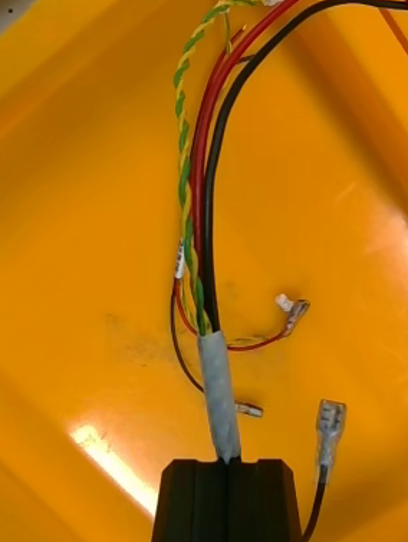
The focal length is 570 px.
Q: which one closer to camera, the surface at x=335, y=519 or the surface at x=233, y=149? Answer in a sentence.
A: Comparing how far the surface at x=335, y=519 and the surface at x=233, y=149 are from the camera, the nearer is the surface at x=233, y=149.
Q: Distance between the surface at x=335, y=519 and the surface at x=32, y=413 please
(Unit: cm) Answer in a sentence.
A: The distance of the surface at x=335, y=519 from the surface at x=32, y=413 is about 18.5 cm.
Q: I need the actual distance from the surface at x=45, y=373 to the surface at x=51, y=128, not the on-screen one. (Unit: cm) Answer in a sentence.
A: A string stretched from the surface at x=45, y=373 to the surface at x=51, y=128 would measure 13.0 cm.
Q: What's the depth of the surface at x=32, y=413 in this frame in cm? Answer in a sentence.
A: In this image, the depth of the surface at x=32, y=413 is roughly 32.0 cm.
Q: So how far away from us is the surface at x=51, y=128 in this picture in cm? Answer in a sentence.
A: The estimated depth of the surface at x=51, y=128 from the camera is 25.9 cm.
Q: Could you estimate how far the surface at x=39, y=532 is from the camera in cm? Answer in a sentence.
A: The surface at x=39, y=532 appears at a camera distance of 33.3 cm.
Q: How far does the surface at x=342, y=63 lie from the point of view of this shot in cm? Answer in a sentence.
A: The surface at x=342, y=63 has a depth from the camera of 20.8 cm.
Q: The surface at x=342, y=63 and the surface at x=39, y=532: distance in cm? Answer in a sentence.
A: The actual distance between the surface at x=342, y=63 and the surface at x=39, y=532 is close to 29.2 cm.
